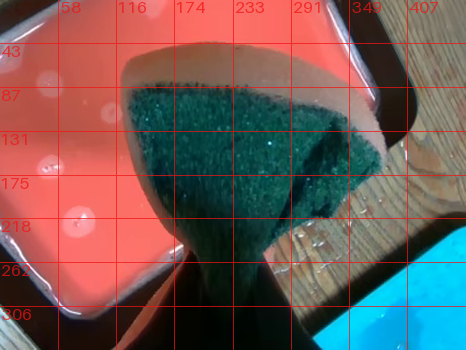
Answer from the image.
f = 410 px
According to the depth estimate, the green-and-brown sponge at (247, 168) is 8 cm from the camera.
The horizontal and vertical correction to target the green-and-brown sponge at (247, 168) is 1 cm to the right and 3 cm up.
